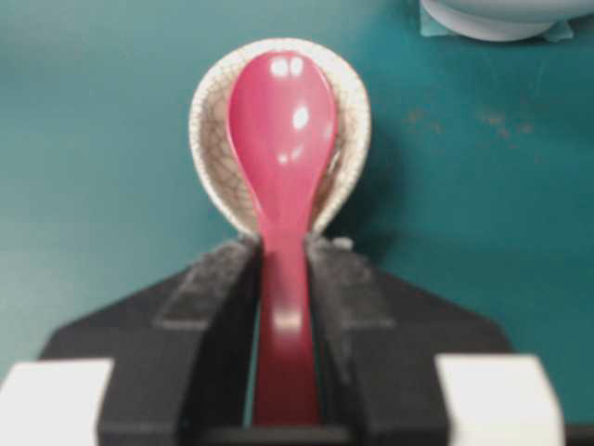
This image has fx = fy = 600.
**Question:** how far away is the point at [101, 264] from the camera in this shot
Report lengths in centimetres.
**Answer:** The depth is 21.1 cm.

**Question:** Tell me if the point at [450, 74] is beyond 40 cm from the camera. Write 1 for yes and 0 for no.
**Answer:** 0

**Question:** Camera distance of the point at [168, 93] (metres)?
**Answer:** Its depth is about 0.253 m.

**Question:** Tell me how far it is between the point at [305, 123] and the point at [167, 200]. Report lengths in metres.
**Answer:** Looks like 0.062 m.

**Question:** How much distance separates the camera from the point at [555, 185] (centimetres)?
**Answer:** Maybe 22.4 cm.

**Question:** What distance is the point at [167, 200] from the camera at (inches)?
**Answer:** About 8.8 in.

